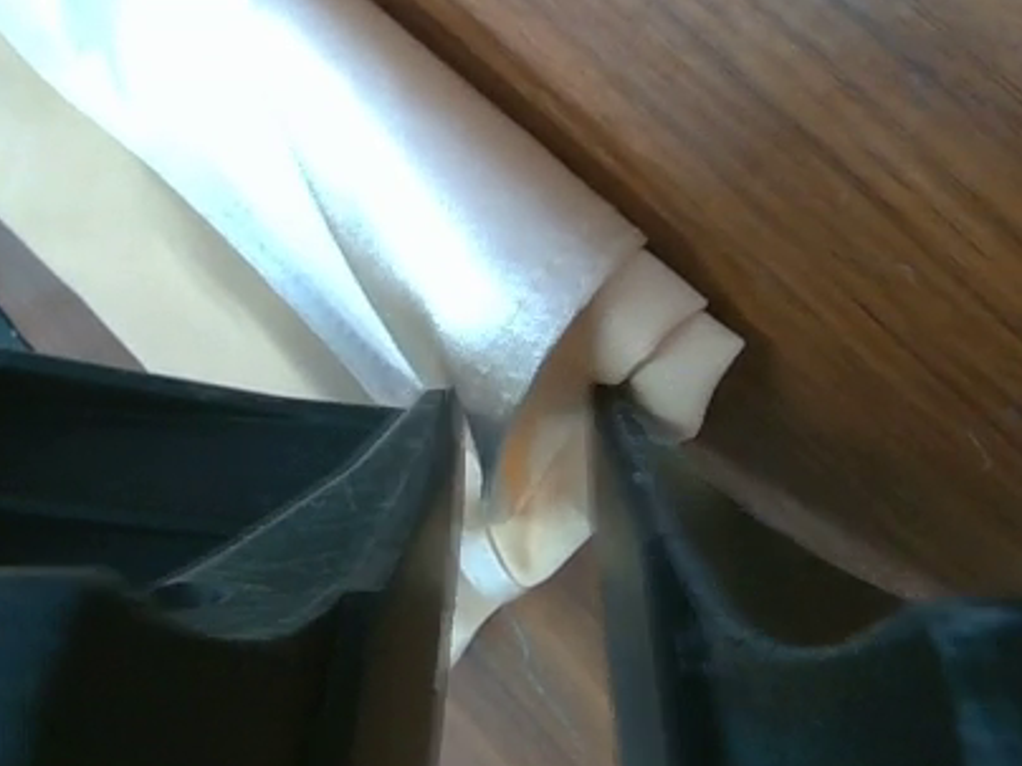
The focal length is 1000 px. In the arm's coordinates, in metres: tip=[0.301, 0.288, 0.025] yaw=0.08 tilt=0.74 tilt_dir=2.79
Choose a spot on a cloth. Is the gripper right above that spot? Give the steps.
Cloth: pixel (266, 185)
Going straight down, the gripper lands at: (521, 408)
Gap right in the image ≈ -0.061 m
Gap up in the image ≈ 0.017 m
Image right, in the arm's axes = (cos(yaw), sin(yaw)) = (cos(0.08), sin(0.08)) = (0.997, 0.080)
Image up, in the arm's axes = (-sin(yaw), cos(yaw)) = (-0.080, 0.997)
Move = gap right × image right + gap up × image up = -0.061 × (0.997, 0.080) + 0.017 × (-0.080, 0.997) = (-0.062, 0.012) m
New position = tip + move = (0.301, 0.288) + (-0.062, 0.012) = (0.239, 0.300) m
Length of the move = √((-0.062)² + 0.012²) = 0.063 m
Lined up (within 0.02 m)? 0.063 ≥ 0.02, so no
